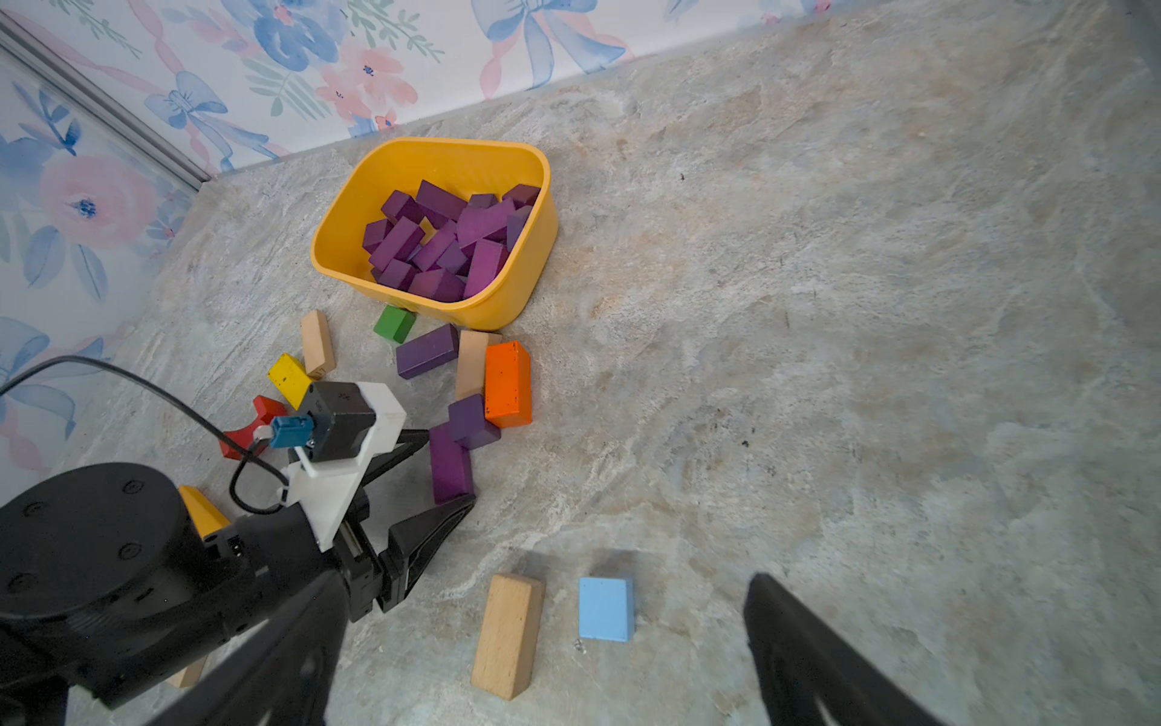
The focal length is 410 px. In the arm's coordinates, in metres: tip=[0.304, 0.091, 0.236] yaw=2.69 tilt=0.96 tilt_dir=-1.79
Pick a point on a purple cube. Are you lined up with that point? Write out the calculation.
Purple cube: pixel (433, 349)
Where the gripper would land if it went straight down: (656, 587)
Error right in the picture: about -0.193 m
Error up in the picture: about 0.191 m
Picture right, in the arm's axes = (cos(yaw), sin(yaw)) = (cos(2.69), sin(2.69)) = (-0.900, 0.436)
Picture up, in the arm's axes = (-sin(yaw), cos(yaw)) = (-0.436, -0.900)
Move = error right * picture right + error up * picture up = -0.193 * (-0.900, 0.436) + 0.191 * (-0.436, -0.900) = (0.090, -0.256) m
New position = tip + move = (0.304, 0.091) + (0.090, -0.256) = (0.394, -0.165) m
Distance to move = sqrt(0.090^2 + (-0.256)^2) = 0.271 m
Lined up (within 0.02 m)? 0.271 >= 0.02, so no
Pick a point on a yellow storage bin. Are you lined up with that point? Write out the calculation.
Yellow storage bin: pixel (469, 167)
Where the gripper would land if it went straight down: (656, 587)
Error right in the picture: about -0.151 m
Error up in the picture: about 0.367 m
Picture right, in the arm's axes = (cos(yaw), sin(yaw)) = (cos(2.69), sin(2.69)) = (-0.900, 0.436)
Picture up, in the arm's axes = (-sin(yaw), cos(yaw)) = (-0.436, -0.900)
Move = error right * picture right + error up * picture up = -0.151 * (-0.900, 0.436) + 0.367 * (-0.436, -0.900) = (-0.024, -0.396) m
New position = tip + move = (0.304, 0.091) + (-0.024, -0.396) = (0.280, -0.305) m
Distance to move = sqrt((-0.024)^2 + (-0.396)^2) = 0.397 m
Lined up (within 0.02 m)? 0.397 >= 0.02, so no
